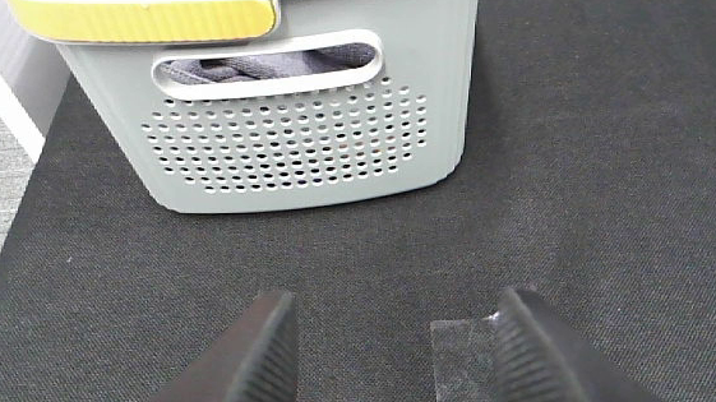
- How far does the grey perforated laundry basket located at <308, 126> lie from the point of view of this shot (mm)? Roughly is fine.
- 376mm
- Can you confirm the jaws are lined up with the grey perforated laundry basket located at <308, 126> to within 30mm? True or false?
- False
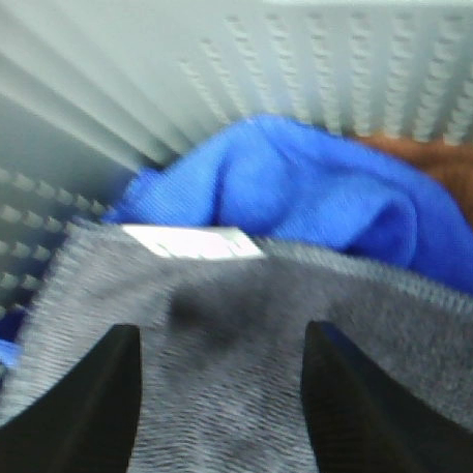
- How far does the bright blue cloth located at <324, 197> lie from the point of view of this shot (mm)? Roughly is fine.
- 160mm
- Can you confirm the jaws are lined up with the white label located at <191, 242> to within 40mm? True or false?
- True
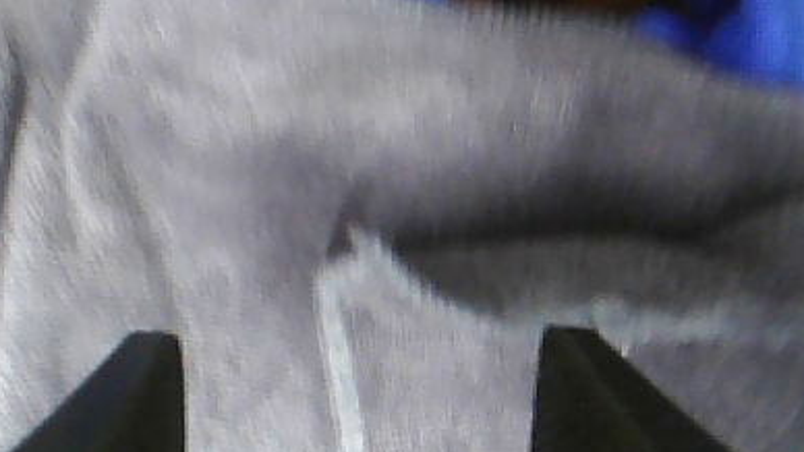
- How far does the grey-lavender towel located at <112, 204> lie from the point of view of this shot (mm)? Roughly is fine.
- 192mm
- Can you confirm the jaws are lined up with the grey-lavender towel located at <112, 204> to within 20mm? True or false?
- False
